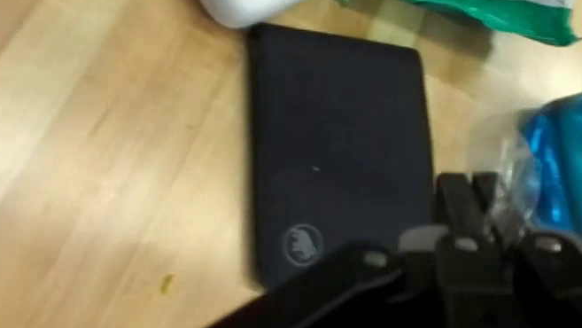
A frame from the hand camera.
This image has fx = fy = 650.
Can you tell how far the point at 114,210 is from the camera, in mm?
Roughly 260mm.
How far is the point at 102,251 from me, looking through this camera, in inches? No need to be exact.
Roughly 10in.
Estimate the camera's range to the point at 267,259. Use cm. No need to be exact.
Roughly 28cm from the viewpoint.
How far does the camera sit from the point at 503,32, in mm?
389mm or so.
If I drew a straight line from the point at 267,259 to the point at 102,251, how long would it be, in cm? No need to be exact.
They're about 6cm apart.
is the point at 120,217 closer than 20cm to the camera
No
